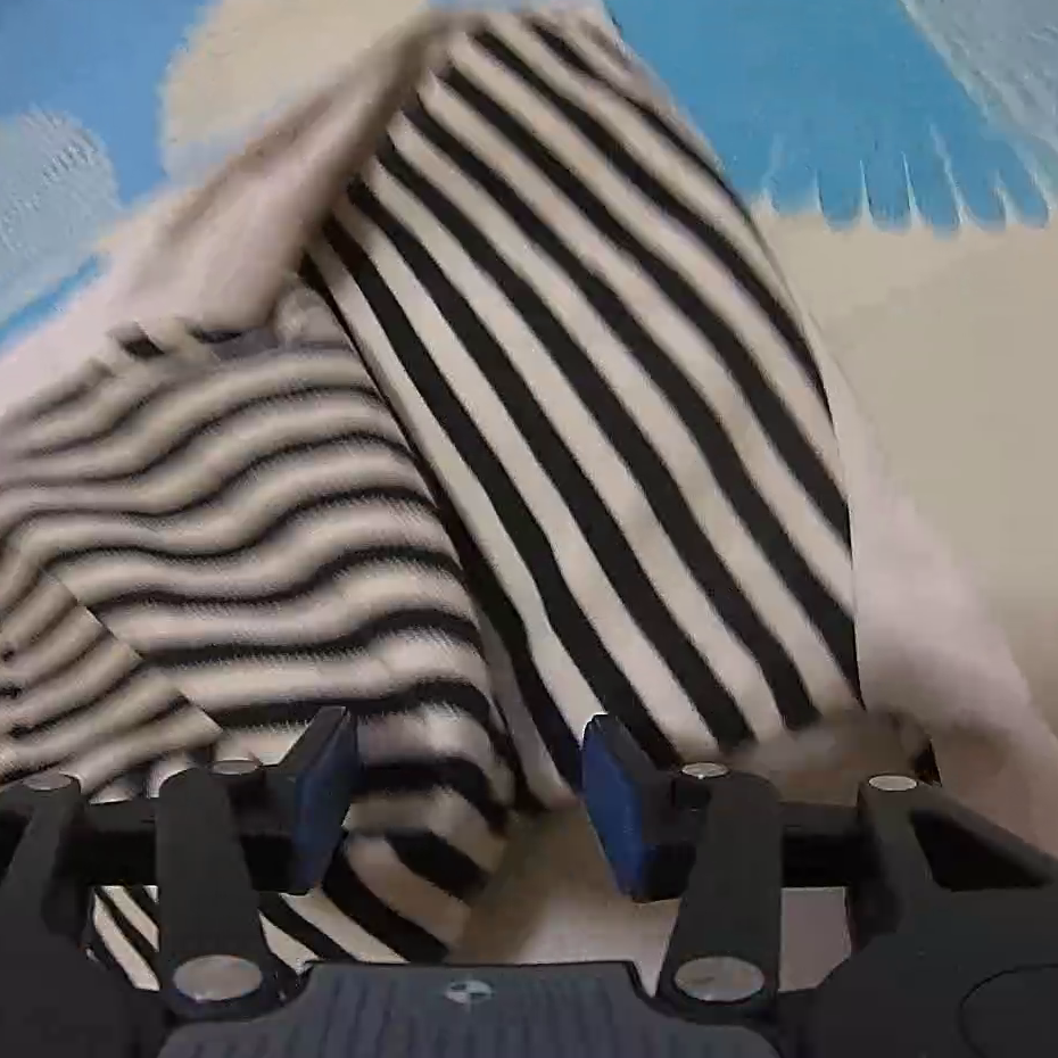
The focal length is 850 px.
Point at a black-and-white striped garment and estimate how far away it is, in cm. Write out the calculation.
Position in the image: (544, 270)
Endpoints: (423, 462), (793, 308)
Size in the image = √((793 - 423)² + (462 - 308)²) = 401 px
Actual size ≈ 10.7 cm
Distance from the camera = focal length · actual size / size in the image = 850 · 10.7 / 401 = 22.7 cm
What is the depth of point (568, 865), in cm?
18.9
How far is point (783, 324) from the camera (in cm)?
20.9
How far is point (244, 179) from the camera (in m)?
0.266
